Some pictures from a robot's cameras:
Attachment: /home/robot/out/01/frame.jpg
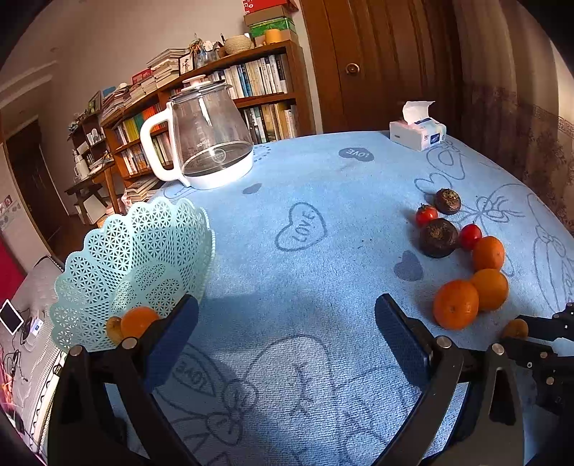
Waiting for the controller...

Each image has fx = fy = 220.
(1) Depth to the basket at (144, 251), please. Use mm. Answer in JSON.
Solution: {"value_mm": 239}
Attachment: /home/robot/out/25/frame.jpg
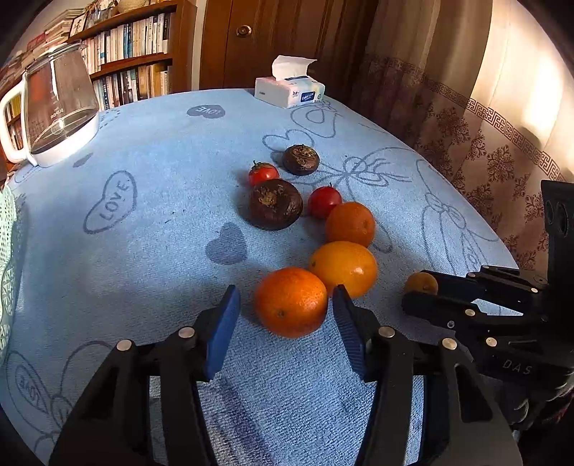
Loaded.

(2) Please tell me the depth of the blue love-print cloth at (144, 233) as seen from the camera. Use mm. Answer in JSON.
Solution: {"value_mm": 146}
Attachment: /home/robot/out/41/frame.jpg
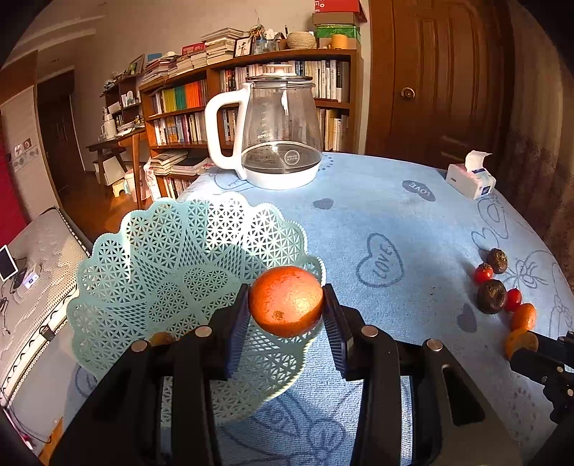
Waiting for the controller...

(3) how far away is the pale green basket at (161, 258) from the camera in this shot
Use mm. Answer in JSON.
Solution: {"value_mm": 207}
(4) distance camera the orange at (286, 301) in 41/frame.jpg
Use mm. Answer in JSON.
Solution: {"value_mm": 100}
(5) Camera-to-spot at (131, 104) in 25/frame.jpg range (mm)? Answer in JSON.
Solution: {"value_mm": 314}
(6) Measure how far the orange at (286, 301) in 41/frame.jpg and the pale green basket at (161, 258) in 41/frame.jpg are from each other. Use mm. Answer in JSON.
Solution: {"value_mm": 169}
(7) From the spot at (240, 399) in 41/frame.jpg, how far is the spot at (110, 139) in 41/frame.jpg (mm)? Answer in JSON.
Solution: {"value_mm": 2238}
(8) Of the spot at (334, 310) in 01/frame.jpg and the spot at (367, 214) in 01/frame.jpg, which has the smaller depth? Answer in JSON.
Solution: {"value": "spot at (334, 310) in 01/frame.jpg"}
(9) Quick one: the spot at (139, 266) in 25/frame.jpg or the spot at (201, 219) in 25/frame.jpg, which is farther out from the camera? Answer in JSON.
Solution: {"value": "spot at (201, 219) in 25/frame.jpg"}
